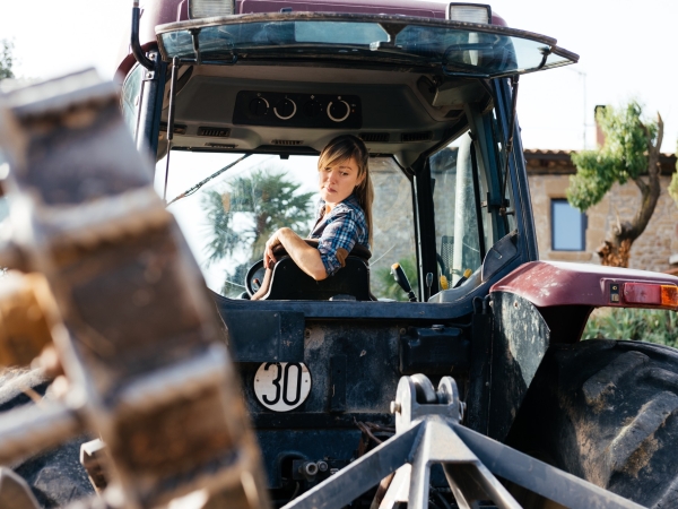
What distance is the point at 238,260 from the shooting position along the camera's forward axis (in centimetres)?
393

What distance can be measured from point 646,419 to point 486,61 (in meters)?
1.40

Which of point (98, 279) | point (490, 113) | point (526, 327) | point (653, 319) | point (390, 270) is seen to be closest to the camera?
point (98, 279)

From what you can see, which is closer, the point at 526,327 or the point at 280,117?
the point at 526,327

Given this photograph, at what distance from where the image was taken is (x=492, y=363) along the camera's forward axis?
296 centimetres

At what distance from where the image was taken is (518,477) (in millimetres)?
1941

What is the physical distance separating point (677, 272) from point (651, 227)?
7.50 metres

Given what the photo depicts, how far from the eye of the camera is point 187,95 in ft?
13.3

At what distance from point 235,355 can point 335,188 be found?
3.20 ft

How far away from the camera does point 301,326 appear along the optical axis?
111 inches

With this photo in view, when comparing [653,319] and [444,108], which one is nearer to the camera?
[444,108]

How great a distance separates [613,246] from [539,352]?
56.6 feet

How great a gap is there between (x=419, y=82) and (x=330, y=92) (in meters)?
0.39

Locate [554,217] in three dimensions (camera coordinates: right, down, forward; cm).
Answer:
(528, -90, 2267)

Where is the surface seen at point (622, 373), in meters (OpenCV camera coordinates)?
(0.78, 0.33, 2.54)

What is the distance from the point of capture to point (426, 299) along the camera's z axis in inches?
179

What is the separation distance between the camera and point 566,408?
104 inches

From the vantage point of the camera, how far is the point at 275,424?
2932 millimetres

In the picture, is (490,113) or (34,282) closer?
(34,282)

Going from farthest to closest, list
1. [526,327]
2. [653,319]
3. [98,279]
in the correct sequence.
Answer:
[653,319], [526,327], [98,279]

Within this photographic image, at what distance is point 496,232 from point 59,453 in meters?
1.87

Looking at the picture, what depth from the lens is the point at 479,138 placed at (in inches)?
142

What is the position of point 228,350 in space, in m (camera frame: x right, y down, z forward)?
(-0.31, 0.27, 2.63)
